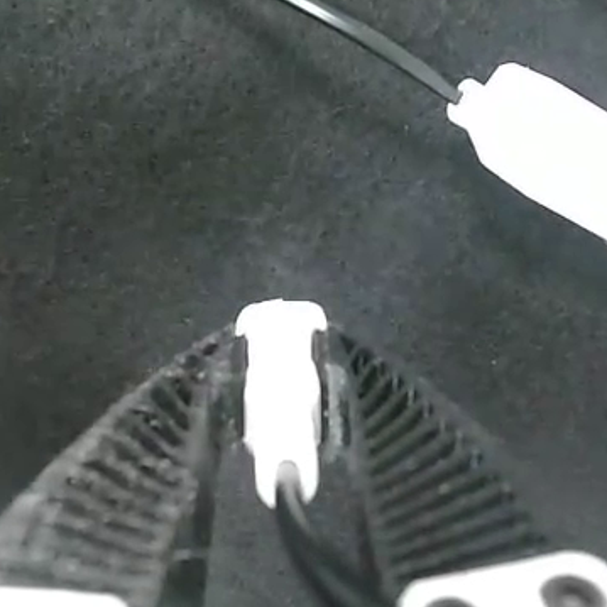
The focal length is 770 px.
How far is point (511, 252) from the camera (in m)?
0.195
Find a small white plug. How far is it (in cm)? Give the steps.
Position in the image: (283, 420)
Endpoints: (242, 403), (322, 403)
Apparent size = 322 - 242 = 80 px
Actual size: about 1.3 cm
Depth = focal length * actual size / apparent size = 770 * 1.3 / 80 = 12.5 cm
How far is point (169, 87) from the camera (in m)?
0.186
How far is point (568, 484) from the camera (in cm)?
20.1
